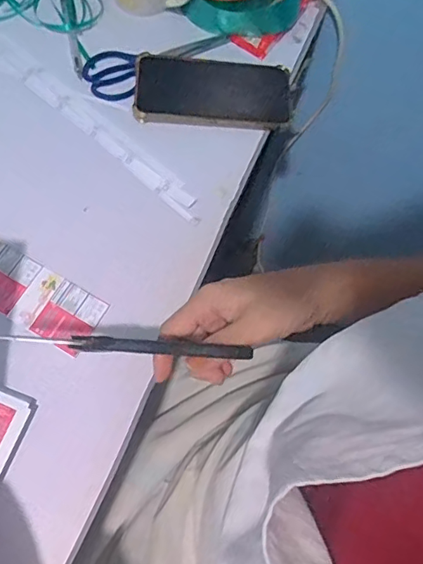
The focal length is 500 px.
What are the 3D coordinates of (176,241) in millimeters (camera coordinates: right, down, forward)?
(-36, -38, 490)

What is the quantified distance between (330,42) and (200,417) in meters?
0.508

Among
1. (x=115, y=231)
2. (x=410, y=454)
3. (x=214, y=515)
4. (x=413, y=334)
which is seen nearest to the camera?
(x=410, y=454)

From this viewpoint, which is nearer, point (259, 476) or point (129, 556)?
point (259, 476)

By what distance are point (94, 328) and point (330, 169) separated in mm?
582

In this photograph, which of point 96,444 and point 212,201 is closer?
point 96,444

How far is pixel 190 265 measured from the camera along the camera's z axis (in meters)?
0.485

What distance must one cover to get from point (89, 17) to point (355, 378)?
1.708ft

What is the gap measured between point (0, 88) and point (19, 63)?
0.036 metres

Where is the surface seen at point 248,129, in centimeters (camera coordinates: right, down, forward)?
(3.6, -16.1, 54.8)

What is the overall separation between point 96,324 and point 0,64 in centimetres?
32.2

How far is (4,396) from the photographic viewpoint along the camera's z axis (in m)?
0.396

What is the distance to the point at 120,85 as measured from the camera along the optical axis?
54.4 cm

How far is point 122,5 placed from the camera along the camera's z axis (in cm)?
60.0

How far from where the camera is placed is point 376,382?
0.296 m

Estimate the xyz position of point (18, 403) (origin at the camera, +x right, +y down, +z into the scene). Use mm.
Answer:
(-160, 101, 395)

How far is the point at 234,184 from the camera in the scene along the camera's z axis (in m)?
0.516

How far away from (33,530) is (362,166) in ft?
2.363

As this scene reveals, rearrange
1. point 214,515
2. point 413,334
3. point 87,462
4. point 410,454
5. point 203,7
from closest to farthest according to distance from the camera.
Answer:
point 410,454 → point 413,334 → point 214,515 → point 87,462 → point 203,7

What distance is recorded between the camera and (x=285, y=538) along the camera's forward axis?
0.795 ft

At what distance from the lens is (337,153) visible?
2.791 ft

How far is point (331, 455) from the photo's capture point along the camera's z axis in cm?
25.1

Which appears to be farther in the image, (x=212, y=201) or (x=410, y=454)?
(x=212, y=201)
